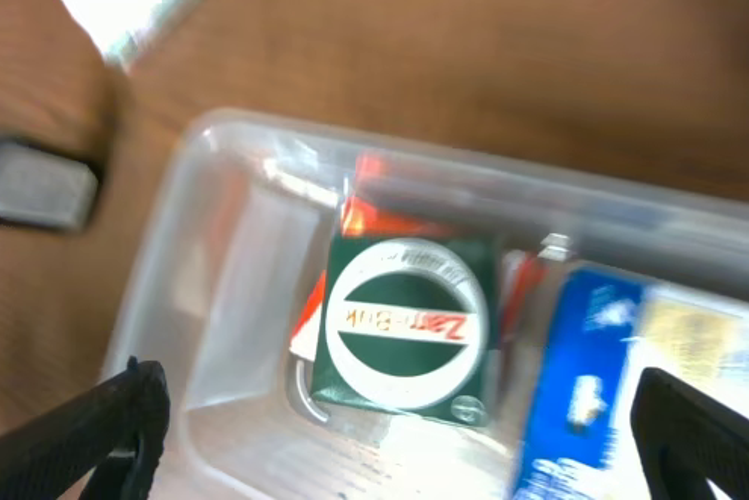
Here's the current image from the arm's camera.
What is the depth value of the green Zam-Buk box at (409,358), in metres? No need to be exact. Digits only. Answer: 0.17
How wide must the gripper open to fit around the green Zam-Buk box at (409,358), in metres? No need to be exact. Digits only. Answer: 0.06
